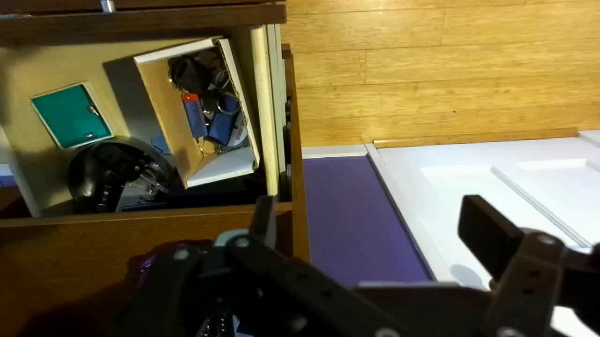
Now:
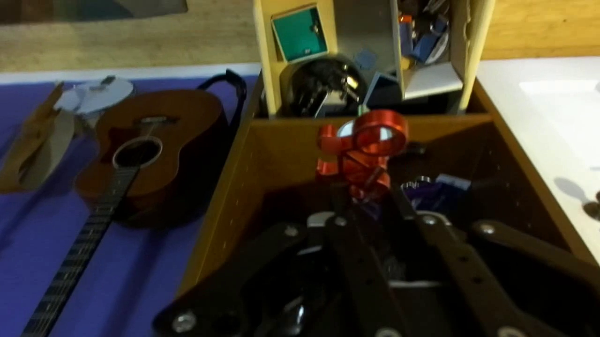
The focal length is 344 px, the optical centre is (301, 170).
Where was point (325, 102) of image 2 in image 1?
[125, 194]
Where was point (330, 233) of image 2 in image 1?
on the gripper
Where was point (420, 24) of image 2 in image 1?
[208, 103]
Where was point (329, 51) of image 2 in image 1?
[115, 135]
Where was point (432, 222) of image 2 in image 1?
on the gripper
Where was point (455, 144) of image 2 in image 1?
hidden
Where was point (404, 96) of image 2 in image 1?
[186, 183]
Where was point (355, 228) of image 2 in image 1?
on the gripper
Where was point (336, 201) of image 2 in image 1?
on the gripper
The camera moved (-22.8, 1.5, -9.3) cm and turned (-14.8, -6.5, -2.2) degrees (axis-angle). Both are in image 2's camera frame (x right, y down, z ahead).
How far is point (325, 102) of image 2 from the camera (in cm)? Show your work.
Match in image 1: (125, 194)
Lens distortion: small
Without the rotation = (125, 194) rotated by (14.8, 6.5, 2.2) degrees = (170, 99)
Shift in x = 170 − 325 = -155 px
Pixels from centre = 170 − 301 = -131 px
Depth = (focal length × move right − pixels from centre × move ahead) / shift = (344 × (-22.8) − (-131) × (-9.3)) / (-155) = (-7843.2 − 1218.3) / (-155) = -9061.5 / (-155) = 58.5 cm
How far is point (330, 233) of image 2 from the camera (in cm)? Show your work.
Match in image 1: it moves with the camera, so can't triangulate
Estimated depth ≈ 12.0 cm
